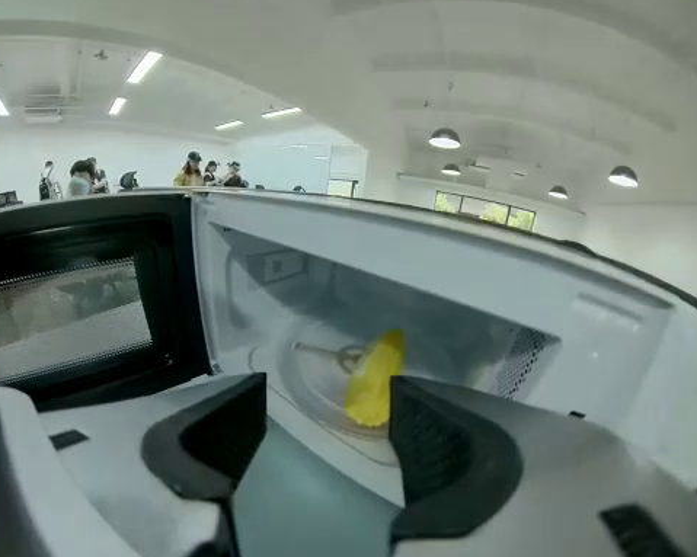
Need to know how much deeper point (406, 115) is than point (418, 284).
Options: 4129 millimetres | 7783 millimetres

4129 millimetres

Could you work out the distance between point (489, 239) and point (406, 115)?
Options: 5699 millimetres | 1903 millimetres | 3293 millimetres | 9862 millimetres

5699 millimetres

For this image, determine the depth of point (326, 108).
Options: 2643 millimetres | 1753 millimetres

2643 millimetres

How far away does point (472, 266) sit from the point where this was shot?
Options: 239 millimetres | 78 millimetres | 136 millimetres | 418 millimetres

78 millimetres

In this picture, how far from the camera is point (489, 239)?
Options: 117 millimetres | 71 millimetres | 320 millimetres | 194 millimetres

71 millimetres

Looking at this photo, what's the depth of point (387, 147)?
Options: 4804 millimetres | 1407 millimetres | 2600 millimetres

4804 millimetres

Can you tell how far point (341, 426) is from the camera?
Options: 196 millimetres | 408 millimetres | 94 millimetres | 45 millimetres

196 millimetres

